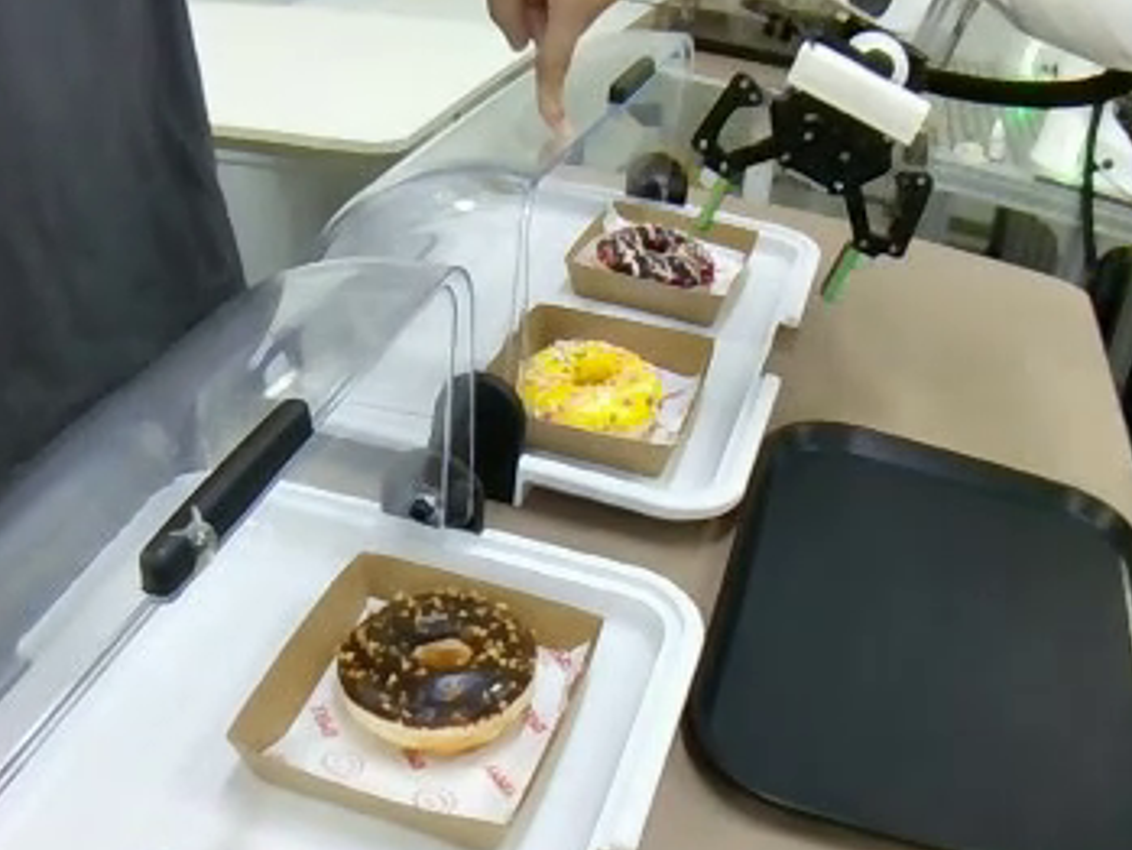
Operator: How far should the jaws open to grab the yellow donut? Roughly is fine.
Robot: approx. 0.09m
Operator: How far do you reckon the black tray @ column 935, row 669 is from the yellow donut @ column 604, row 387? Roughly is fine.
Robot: approx. 0.27m
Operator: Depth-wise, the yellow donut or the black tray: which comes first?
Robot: the black tray
